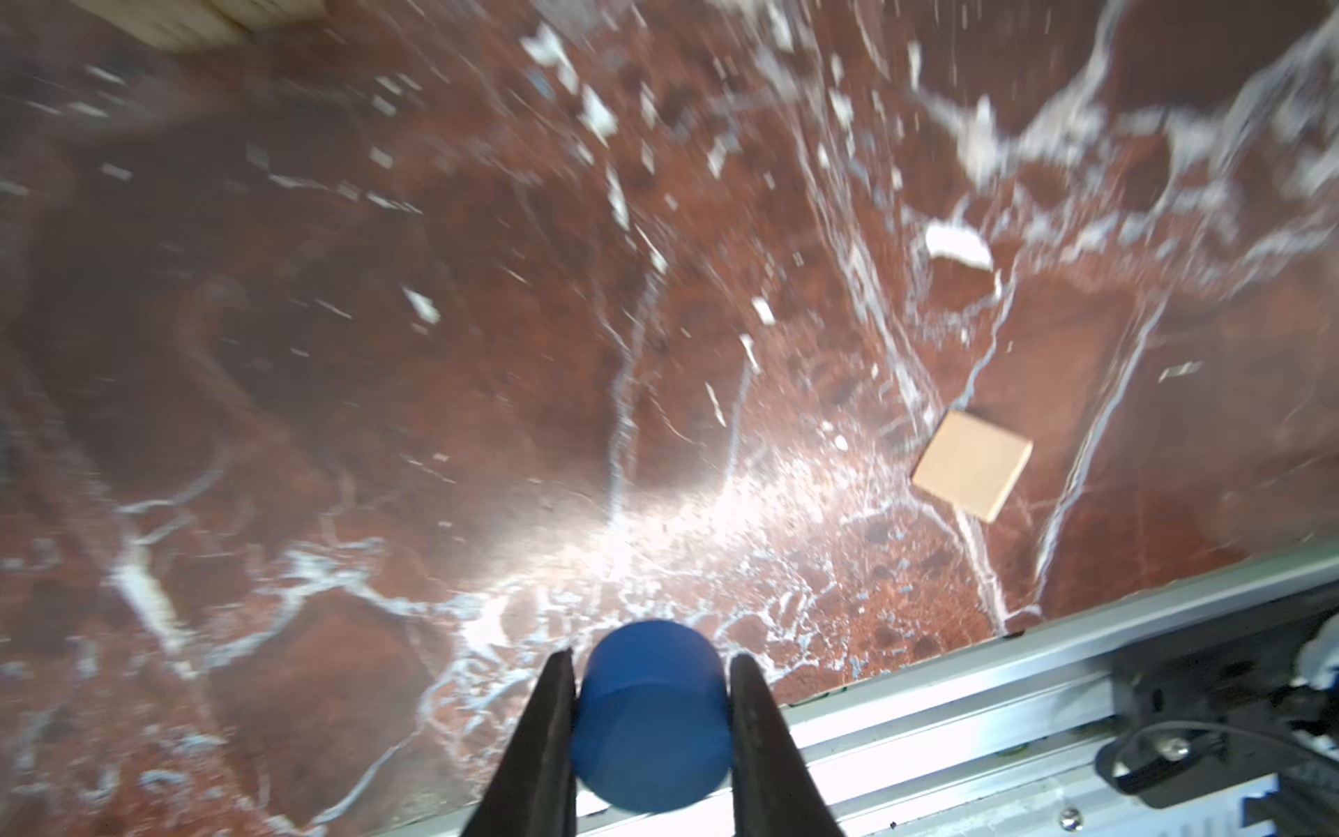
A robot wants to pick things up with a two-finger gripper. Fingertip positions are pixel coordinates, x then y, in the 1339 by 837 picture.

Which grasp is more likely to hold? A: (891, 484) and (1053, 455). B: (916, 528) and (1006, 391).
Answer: B

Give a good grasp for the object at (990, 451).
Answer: [[935, 531], [997, 391]]

